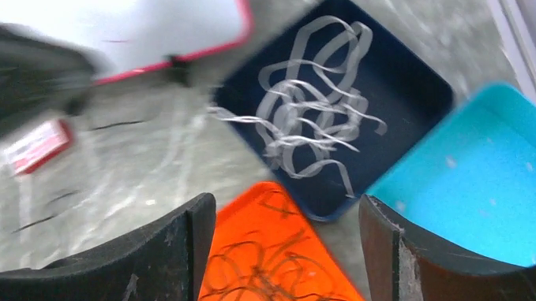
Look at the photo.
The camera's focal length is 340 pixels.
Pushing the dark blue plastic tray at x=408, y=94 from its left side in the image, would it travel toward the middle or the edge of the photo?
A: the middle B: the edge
B
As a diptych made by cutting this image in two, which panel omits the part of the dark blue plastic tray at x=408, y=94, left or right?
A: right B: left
B
